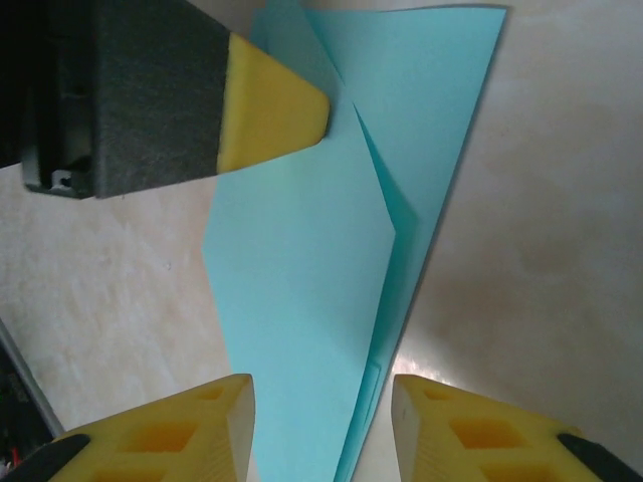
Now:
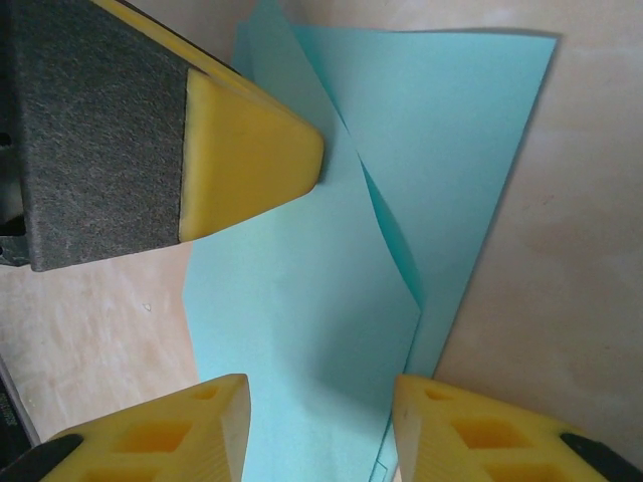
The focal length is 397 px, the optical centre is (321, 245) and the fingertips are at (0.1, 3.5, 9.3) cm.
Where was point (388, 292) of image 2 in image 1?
[379, 221]
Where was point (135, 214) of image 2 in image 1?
[183, 149]
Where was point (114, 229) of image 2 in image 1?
[165, 161]
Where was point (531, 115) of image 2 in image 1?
[489, 70]
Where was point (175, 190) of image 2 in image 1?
[215, 130]
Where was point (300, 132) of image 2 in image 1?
[311, 92]
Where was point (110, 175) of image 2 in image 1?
[164, 116]
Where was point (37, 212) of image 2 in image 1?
[105, 147]
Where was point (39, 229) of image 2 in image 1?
[105, 162]
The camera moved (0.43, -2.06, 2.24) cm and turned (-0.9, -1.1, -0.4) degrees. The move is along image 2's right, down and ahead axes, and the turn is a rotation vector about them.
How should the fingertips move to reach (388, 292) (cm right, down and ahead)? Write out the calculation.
Same point in image 1: (379, 221)
Lens distortion: small
Corrected for the turn = (379, 221) rotated by (0.9, 1.1, 0.4) degrees = (387, 215)
Parallax in y = 215 - 292 = -77 px
Pixels from centre = 215 - 245 = -30 px
Depth = (focal length · move down - pixels from centre · move ahead) / parallax = (397 · (-2.06) - (-30) · 2.24) / (-77) = (-817.82 - (-67.2)) / (-77) = -750.62 / (-77) = 9.7 cm
Right of the camera = (x - centre x) · depth / focal length = (388 - 321) · 9.7 / 397 = 1.6 cm
Down from the camera = (y - centre y) · depth / focal length = (292 - 245) · 9.7 / 397 = 1.1 cm
Offset = (right, down, depth) - fingertips = (1.6, 1.1, 9.7) - (0.1, 3.5, 9.3) = (1.5, -2.4, 0.4) cm
Between the fingers? no
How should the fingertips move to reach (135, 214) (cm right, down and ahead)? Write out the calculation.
Same point in image 1: (183, 149)
Lens distortion: small
Corrected for the turn = (183, 149) rotated by (0.9, 1.1, 0.4) degrees = (192, 142)
Parallax in y = 142 - 214 = -72 px
Pixels from centre = 142 - 245 = -103 px
Depth = (focal length · move down - pixels from centre · move ahead) / parallax = (397 · (-2.06) - (-103) · 2.24) / (-72) = (-817.82 - (-230.72)) / (-72) = -587.1 / (-72) = 8.2 cm
Right of the camera = (x - centre x) · depth / focal length = (135 - 321) · 8.2 / 397 = -3.8 cm
Down from the camera = (y - centre y) · depth / focal length = (214 - 245) · 8.2 / 397 = -0.6 cm
Offset = (right, down, depth) - fingertips = (-3.8, -0.6, 8.2) - (0.1, 3.5, 9.3) = (-3.9, -4.1, -1.1) cm
Between the fingers? no
